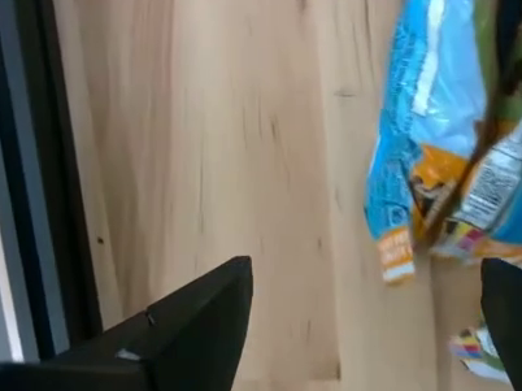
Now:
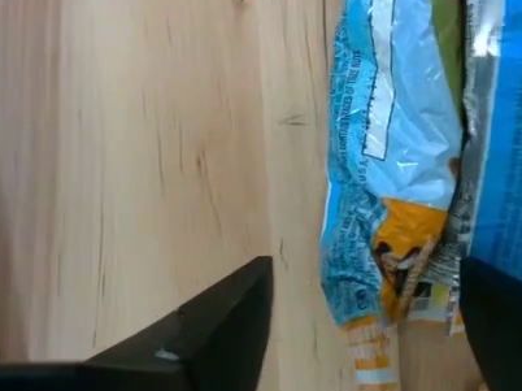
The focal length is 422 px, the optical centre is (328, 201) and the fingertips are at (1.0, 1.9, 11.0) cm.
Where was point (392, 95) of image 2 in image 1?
[436, 69]
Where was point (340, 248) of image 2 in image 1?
[383, 180]
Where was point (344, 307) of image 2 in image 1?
[381, 222]
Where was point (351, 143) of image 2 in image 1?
[401, 103]
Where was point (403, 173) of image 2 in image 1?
[438, 127]
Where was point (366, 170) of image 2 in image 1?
[411, 123]
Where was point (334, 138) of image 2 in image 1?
[388, 99]
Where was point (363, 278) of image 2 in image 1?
[399, 201]
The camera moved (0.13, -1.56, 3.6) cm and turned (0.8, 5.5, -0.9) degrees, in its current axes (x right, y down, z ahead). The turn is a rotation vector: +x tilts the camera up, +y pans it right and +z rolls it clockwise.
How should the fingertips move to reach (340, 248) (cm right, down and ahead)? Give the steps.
In image 1: (383, 180)
Lens distortion: small
Corrected for the turn = (383, 180) rotated by (-0.8, -5.5, 0.9) degrees = (342, 187)
Parallax in y = 187 - 248 = -61 px
Pixels from centre = 187 - 201 = -14 px
Depth = (focal length * move down - pixels from centre * move ahead) / parallax = (422 * (-1.56) - (-14) * 3.6) / (-61) = (-658.32 - (-50.4)) / (-61) = -607.92 / (-61) = 10.0 cm
Right of the camera = (x - centre x) * depth / focal length = (340 - 328) * 10.0 / 422 = 0.3 cm
Down from the camera = (y - centre y) * depth / focal length = (248 - 201) * 10.0 / 422 = 1.1 cm
Offset = (right, down, depth) - fingertips = (0.3, 1.1, 10.0) - (1.0, 1.9, 11.0) = (-0.7, -0.8, -1.0) cm
Would the fingertips close on that exact spot? maybe
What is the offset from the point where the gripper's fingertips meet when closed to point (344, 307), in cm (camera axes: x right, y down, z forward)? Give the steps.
In image 1: (381, 222)
Lens distortion: small
Corrected for the turn = (381, 222) rotated by (-0.8, -5.5, 0.9) degrees = (340, 228)
Parallax in y = 228 - 307 = -79 px
Pixels from centre = 228 - 201 = 27 px
Depth = (focal length * move down - pixels from centre * move ahead) / parallax = (422 * (-1.56) - 27 * 3.6) / (-79) = (-658.32 - 97.2) / (-79) = -755.52 / (-79) = 9.6 cm
Right of the camera = (x - centre x) * depth / focal length = (344 - 328) * 9.6 / 422 = 0.4 cm
Down from the camera = (y - centre y) * depth / focal length = (307 - 201) * 9.6 / 422 = 2.4 cm
Offset = (right, down, depth) - fingertips = (0.4, 2.4, 9.6) - (1.0, 1.9, 11.0) = (-0.6, 0.5, -1.4) cm
Would the fingertips close on that exact spot? yes
